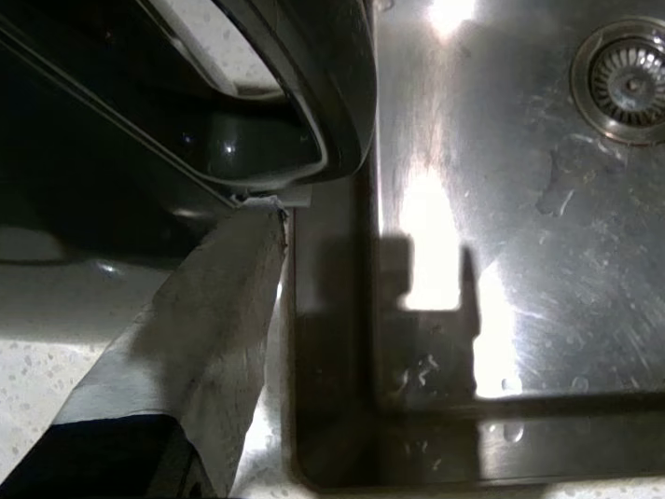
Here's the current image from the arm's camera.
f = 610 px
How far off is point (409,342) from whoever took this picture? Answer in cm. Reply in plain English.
49.5 centimetres.
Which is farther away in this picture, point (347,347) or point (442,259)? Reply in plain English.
Point (442,259) is further.
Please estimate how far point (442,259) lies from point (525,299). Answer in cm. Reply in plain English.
roughly 7.7 centimetres
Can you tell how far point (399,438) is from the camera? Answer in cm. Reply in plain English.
The depth is 48.0 centimetres.
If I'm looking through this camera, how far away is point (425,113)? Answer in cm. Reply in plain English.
About 52.6 centimetres from the camera.
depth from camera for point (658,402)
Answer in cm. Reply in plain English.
I'd estimate 45.6 centimetres.
